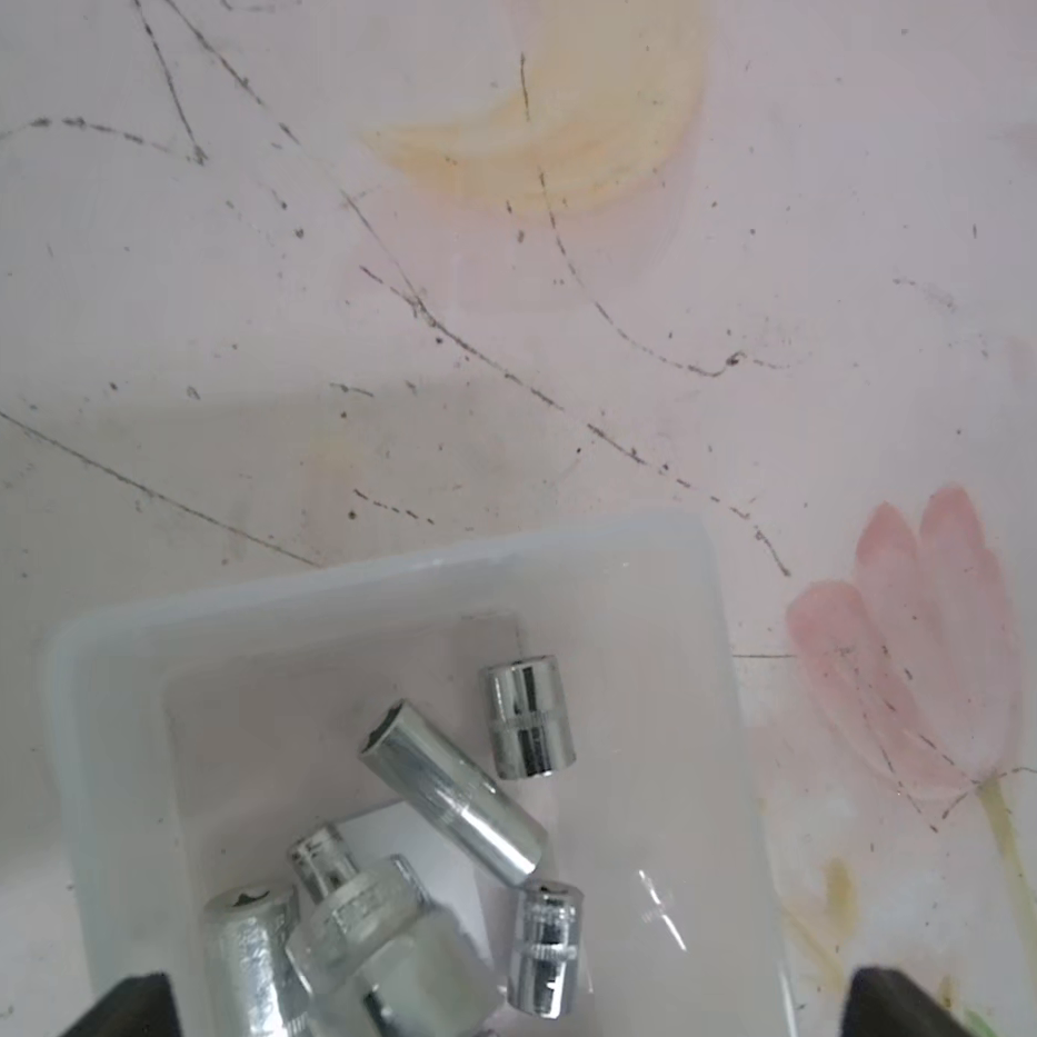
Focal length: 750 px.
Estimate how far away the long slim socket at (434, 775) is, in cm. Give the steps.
Actual size ≈ 4.9 cm
Endpoints: (378, 725), (535, 867)
Size in the image = √((535 - 378)² + (867 - 725)²) = 212 px
Depth = focal length × actual size / size in the image = 750 × 4.9 / 212 = 17.3 cm
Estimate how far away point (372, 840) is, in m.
0.180
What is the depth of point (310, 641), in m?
0.179
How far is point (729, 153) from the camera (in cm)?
24.2
